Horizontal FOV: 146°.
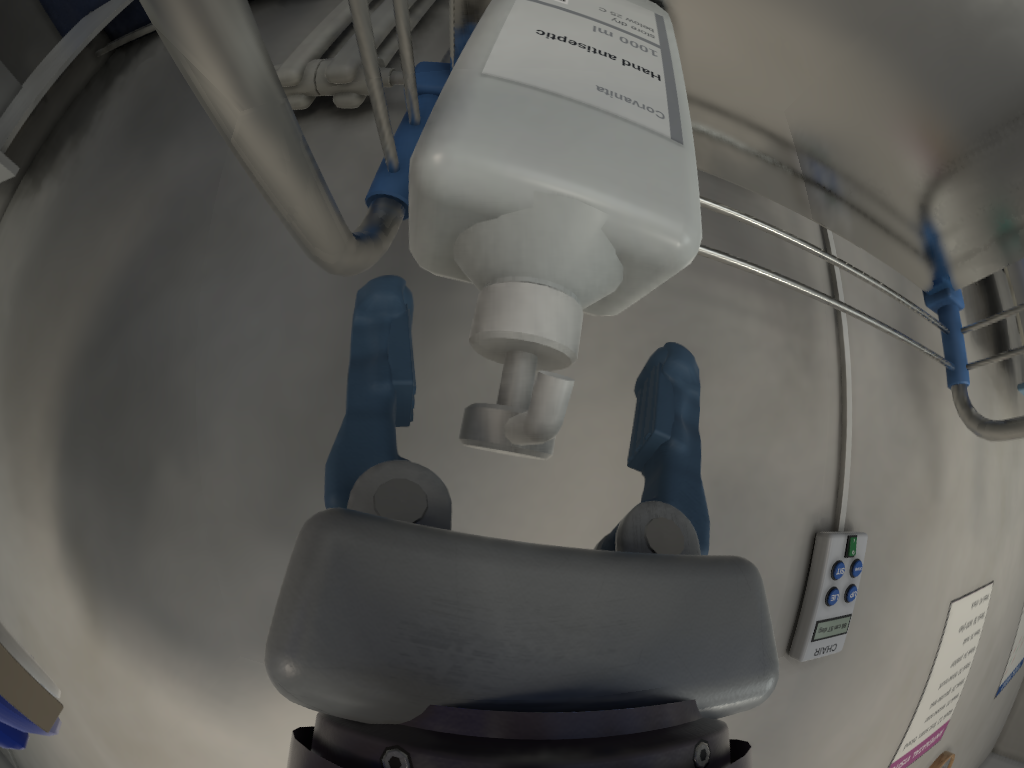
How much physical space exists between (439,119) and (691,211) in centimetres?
7.9

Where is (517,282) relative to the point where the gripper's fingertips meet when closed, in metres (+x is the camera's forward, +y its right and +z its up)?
(-0.011, -0.005, 0.014)

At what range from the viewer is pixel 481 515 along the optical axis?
42.3cm

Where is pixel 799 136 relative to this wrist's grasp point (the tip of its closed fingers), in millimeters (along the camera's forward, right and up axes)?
(78, 202, 165)

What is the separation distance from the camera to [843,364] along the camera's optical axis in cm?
49.9

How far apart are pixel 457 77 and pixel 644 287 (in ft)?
0.307

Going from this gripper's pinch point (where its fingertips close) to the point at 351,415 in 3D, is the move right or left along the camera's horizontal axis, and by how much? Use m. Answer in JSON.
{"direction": "left", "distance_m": 0.039}

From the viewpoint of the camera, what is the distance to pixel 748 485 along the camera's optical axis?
0.455m

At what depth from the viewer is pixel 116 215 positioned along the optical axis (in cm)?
45.1

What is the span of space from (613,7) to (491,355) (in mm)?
174

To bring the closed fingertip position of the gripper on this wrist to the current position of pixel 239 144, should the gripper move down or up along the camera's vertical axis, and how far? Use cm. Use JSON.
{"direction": "up", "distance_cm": 5.3}

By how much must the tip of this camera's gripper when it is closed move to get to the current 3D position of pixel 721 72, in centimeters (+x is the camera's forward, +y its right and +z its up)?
(5.5, 12.7, 18.3)

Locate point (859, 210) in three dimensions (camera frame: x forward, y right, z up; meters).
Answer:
(0.239, 0.308, 0.154)

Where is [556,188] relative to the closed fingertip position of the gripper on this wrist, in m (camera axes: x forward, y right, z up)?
(-0.024, 0.005, 0.037)

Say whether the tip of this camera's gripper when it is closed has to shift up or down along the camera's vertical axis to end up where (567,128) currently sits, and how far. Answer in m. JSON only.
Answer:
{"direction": "up", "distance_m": 0.060}

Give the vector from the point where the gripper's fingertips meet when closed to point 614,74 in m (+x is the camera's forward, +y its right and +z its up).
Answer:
(-0.011, 0.030, 0.096)

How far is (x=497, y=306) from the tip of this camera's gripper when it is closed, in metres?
0.016

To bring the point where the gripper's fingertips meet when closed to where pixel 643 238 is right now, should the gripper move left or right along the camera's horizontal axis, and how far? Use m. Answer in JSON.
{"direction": "right", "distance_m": 0.031}

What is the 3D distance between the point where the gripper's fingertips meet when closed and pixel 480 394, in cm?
33.0

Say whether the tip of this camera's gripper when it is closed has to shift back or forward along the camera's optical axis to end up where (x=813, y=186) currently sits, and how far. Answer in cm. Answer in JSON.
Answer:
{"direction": "forward", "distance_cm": 11.8}
